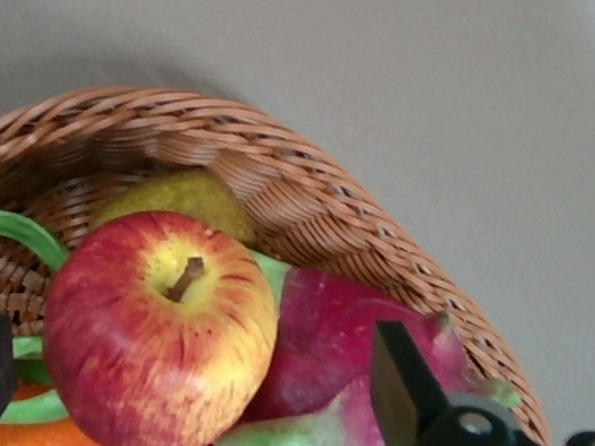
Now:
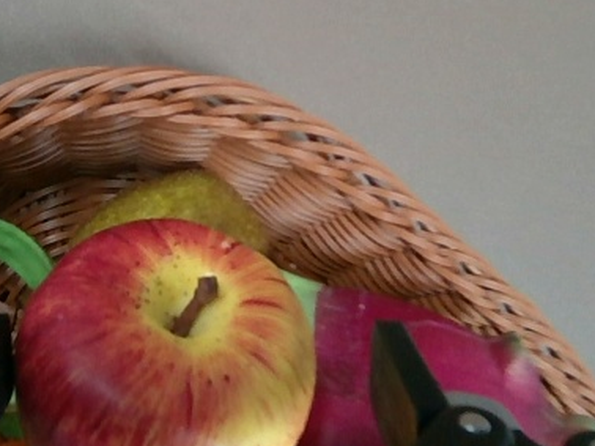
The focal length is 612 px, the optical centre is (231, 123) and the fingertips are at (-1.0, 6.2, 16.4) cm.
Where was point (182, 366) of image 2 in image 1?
[176, 322]
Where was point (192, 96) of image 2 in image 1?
[203, 115]
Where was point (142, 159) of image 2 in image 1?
[157, 160]
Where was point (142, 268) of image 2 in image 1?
[145, 250]
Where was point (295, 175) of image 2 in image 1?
[283, 183]
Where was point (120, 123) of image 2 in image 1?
[143, 133]
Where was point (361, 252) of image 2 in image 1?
[334, 249]
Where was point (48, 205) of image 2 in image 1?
[75, 193]
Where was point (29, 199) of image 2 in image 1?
[60, 187]
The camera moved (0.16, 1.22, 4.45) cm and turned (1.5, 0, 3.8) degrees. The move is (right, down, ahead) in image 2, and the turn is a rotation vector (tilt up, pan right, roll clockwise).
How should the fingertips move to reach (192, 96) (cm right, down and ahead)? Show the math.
Match in image 1: (203, 115)
Lens distortion: small
With the camera's turn undone = (203, 115) rotated by (-1.5, 0, -3.8) degrees = (203, 133)
Shift in y = 133 - 96 = 37 px
Pixels from centre = 133 - 123 = 10 px
Depth = (focal length * move down - pixels from centre * move ahead) / shift = (612 * 1.22 - 10 * 4.45) / 37 = (746.64 - 44.5) / 37 = 702.14 / 37 = 19.0 cm
Right of the camera = (x - centre x) * depth / focal length = (192 - 231) * 19.0 / 612 = -1.2 cm
Down from the camera = (y - centre y) * depth / focal length = (96 - 123) * 19.0 / 612 = -0.8 cm
Offset = (right, down, depth) - fingertips = (-1.2, -0.8, 19.0) - (-1.0, 6.2, 16.4) = (-0.2, -7.0, 2.6) cm
Between the fingers? no
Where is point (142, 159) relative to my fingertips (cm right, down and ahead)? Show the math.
Match in image 1: (157, 160)
Lens distortion: small
With the camera's turn undone = (157, 160) rotated by (-1.5, 0, -3.8) degrees = (160, 181)
Shift in y = 181 - 159 = 22 px
Pixels from centre = 181 - 123 = 58 px
Depth = (focal length * move down - pixels from centre * move ahead) / shift = (612 * 1.22 - 58 * 4.45) / 22 = (746.64 - 258.1) / 22 = 488.54 / 22 = 22.2 cm
Right of the camera = (x - centre x) * depth / focal length = (142 - 231) * 22.2 / 612 = -3.2 cm
Down from the camera = (y - centre y) * depth / focal length = (159 - 123) * 22.2 / 612 = 1.3 cm
Offset = (right, down, depth) - fingertips = (-3.2, 1.3, 22.2) - (-1.0, 6.2, 16.4) = (-2.2, -4.9, 5.8) cm
Between the fingers? no
